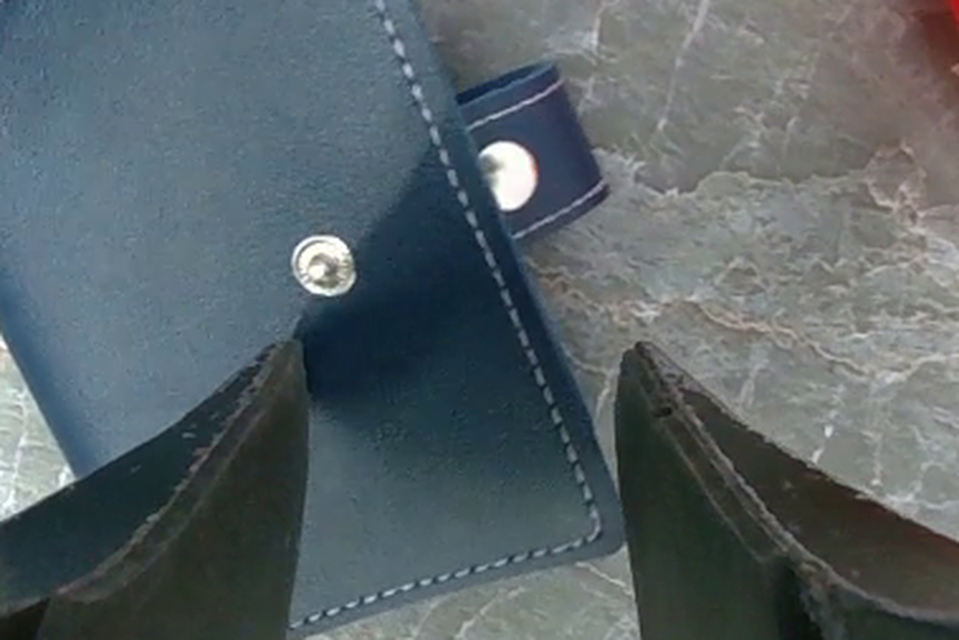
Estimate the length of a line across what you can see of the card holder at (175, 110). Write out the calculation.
True size ≈ 8.8 cm
Opposite edges: (37, 396), (578, 125)
Apparent size = √((578 − 37)² + (396 − 125)²) = 605 px
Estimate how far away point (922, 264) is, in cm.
19.1
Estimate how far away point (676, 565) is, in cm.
10.5
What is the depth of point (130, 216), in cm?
15.0
